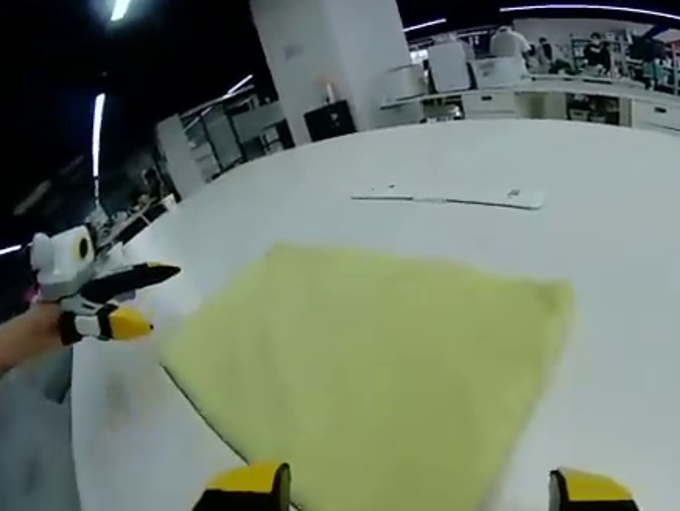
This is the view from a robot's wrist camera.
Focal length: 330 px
- In terms of distance to the camera, which is greater: the garment at (382,370) or the strip at (452,198)? Reply in plain English.
- I'd go with the strip.
- Compute the depth of the spot at (223,438) in camera coordinates. In cm, please. No need to be exact. Reply in plain English.
- The depth is 20 cm.
- From where this photo was taken, how far away is the spot at (578,284)? In cm, please. No need to be exact. Reply in plain English.
- 20 cm or so.
